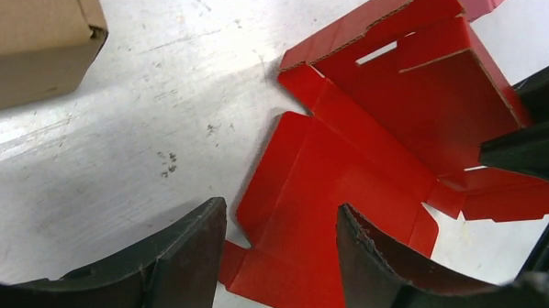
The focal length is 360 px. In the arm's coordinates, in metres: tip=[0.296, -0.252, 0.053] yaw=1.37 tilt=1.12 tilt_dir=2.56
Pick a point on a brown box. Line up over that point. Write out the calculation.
Brown box: pixel (53, 32)
Where the gripper would land: (234, 207)
Error right in the image ≈ -0.083 m
Error up in the image ≈ 0.041 m
Image right, in the arm's axes = (cos(yaw), sin(yaw)) = (cos(1.37), sin(1.37)) = (0.199, 0.980)
Image up, in the arm's axes = (-sin(yaw), cos(yaw)) = (-0.980, 0.199)
Move = error right × image right + error up × image up = -0.083 × (0.199, 0.980) + 0.041 × (-0.980, 0.199) = (-0.057, -0.073) m
Goal = tip + move = (0.296, -0.252) + (-0.057, -0.073) = (0.239, -0.325) m
Distance to move = √((-0.057)² + (-0.073)²) = 0.093 m
Lined up to begin with (within 0.02 m)? 0.093 ≥ 0.02, so no
